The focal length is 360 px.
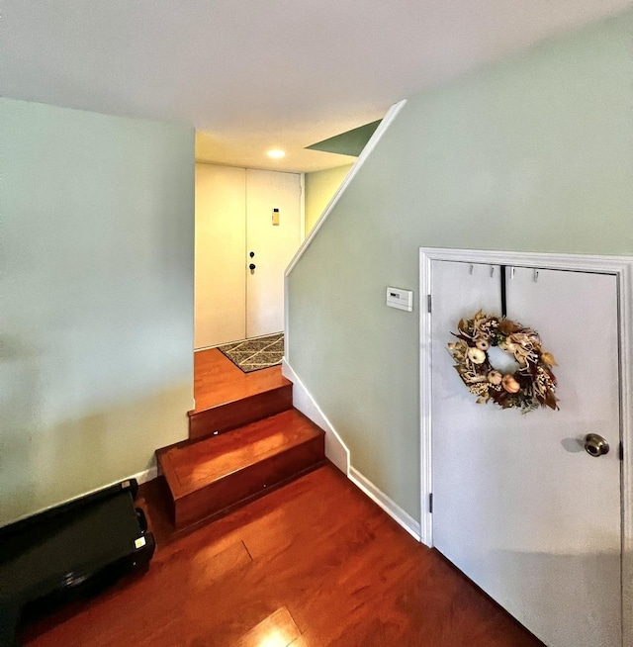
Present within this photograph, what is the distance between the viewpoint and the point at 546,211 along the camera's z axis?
4.25 feet

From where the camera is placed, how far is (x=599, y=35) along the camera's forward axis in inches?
45.0

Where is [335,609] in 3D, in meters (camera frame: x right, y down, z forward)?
(0.09, 1.29, 1.62)

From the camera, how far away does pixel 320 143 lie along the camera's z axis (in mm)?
3021

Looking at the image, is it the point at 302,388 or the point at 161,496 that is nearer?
the point at 161,496

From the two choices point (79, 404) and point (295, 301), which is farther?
point (295, 301)

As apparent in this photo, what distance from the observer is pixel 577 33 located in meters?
1.19

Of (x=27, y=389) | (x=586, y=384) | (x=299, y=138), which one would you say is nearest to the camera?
(x=586, y=384)

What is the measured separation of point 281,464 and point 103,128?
2296mm

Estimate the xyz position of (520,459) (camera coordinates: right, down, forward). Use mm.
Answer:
(835, 556, 1468)

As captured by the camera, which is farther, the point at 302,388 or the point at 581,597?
the point at 302,388

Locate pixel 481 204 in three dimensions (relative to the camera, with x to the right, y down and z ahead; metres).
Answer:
(0.69, -0.50, 1.51)

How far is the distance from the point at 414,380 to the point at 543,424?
64 cm

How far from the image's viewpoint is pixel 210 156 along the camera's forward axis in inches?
124

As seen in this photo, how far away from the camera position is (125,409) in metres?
2.30

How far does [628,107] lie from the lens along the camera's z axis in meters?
1.08

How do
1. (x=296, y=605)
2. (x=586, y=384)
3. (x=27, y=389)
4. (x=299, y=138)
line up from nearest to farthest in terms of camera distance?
1. (x=586, y=384)
2. (x=296, y=605)
3. (x=27, y=389)
4. (x=299, y=138)

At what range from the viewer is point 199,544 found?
196cm

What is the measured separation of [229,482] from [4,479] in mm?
1216

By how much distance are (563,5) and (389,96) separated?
0.83 metres

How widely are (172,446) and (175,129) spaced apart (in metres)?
2.08

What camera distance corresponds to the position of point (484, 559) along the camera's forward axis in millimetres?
1672

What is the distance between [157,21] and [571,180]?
4.81 ft
